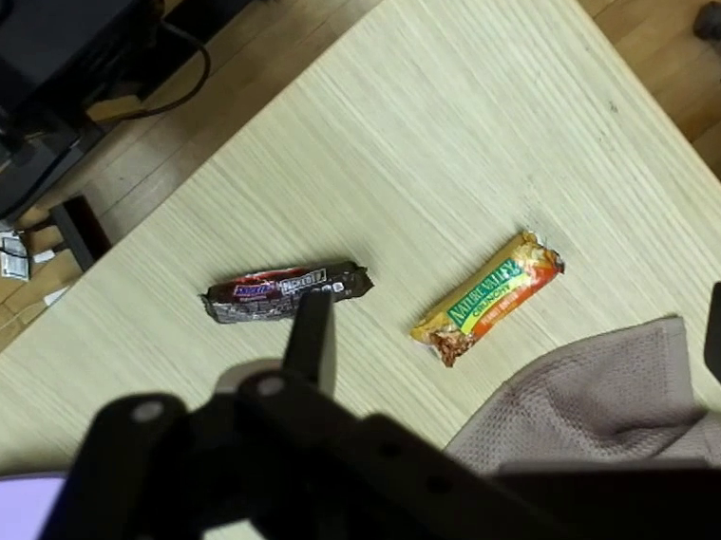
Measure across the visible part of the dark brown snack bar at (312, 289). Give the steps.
Real span: about 12.7 cm
Edge pixels: (203, 304), (372, 282)
Span in the image = sqrt((372 - 203)^2 + (304 - 282)^2) = 170 px
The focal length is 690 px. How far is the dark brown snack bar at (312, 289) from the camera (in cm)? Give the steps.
Depth = focal length * real span / span in the image = 690 * 12.7 / 170 = 51.5 cm
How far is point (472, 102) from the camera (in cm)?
52.3
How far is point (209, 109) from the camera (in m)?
1.244
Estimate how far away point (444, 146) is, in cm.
52.9
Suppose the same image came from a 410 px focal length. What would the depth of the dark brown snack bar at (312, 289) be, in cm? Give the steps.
Depth = focal length * real span / span in the image = 410 * 12.7 / 170 = 30.6 cm
